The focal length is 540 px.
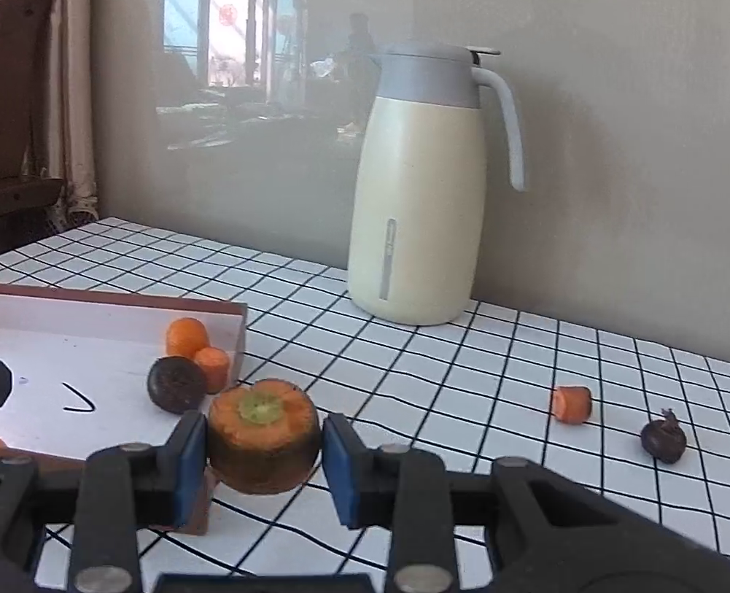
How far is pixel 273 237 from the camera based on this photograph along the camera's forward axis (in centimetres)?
73.1

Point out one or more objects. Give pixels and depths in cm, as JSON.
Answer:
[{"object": "green core", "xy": [260, 406], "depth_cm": 13.8}, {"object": "stem", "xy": [670, 418], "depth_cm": 37.3}, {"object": "dark purple round fruit", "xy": [175, 382], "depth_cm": 35.8}, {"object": "white black-gridded tablecloth", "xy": [498, 386], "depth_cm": 45.5}, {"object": "small round orange fruit", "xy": [186, 337], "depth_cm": 40.6}]

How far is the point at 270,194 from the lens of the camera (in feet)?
2.34

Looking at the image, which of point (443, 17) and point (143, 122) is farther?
point (143, 122)

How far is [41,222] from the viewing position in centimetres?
75.6

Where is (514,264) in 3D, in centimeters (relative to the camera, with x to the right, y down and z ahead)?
(17.7, -3.7, 62.4)

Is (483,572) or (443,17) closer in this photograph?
(483,572)

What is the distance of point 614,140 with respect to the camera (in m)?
0.54

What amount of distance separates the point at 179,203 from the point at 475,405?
551 millimetres

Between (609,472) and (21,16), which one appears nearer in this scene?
(609,472)

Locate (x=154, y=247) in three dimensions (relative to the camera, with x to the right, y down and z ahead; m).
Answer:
(-0.274, -0.065, 0.674)

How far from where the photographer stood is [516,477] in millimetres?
89

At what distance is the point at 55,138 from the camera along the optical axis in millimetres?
747

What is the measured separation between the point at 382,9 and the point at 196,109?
30.2cm

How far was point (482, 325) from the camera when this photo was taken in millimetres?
566

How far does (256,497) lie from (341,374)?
16.1 cm

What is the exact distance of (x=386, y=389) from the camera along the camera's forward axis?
1.429ft

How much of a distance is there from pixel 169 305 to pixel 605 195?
0.47m
